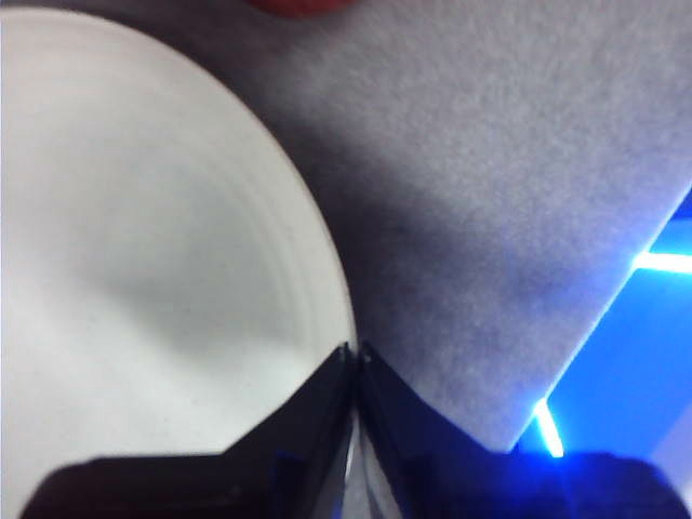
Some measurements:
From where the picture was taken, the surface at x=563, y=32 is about 14 cm away.
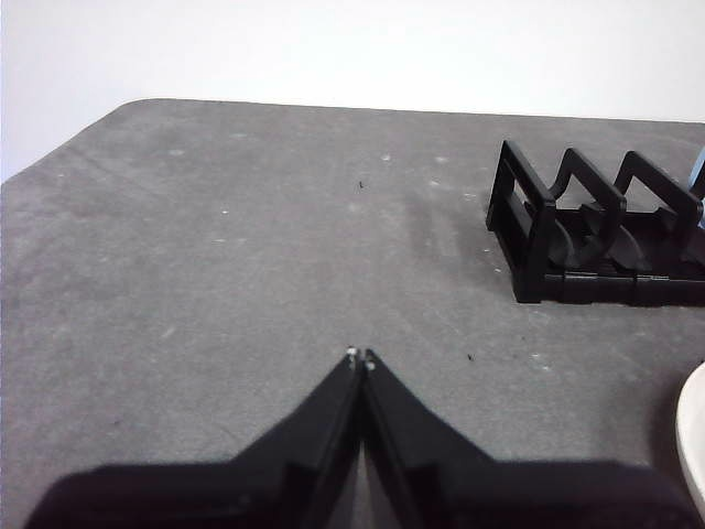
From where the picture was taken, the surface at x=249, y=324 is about 32 cm away.
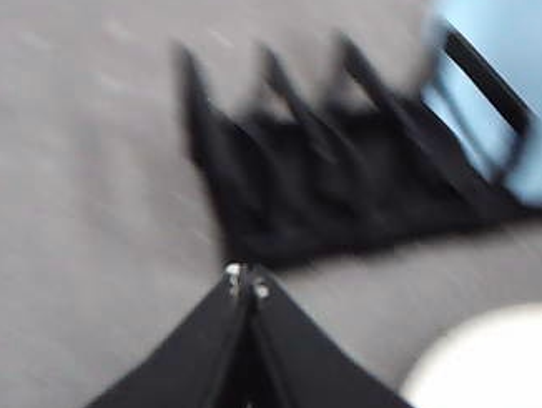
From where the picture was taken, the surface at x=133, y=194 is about 46 cm away.
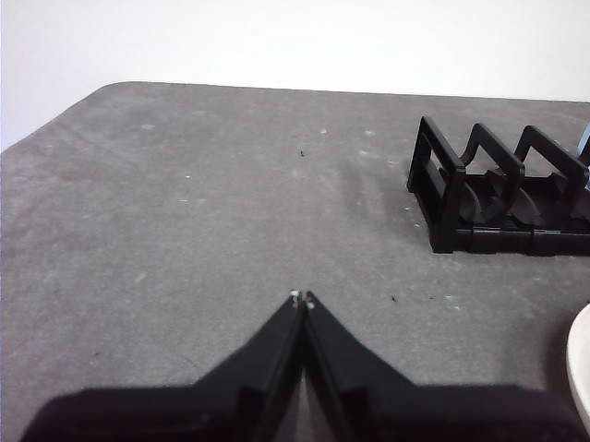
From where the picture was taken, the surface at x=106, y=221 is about 38 cm away.
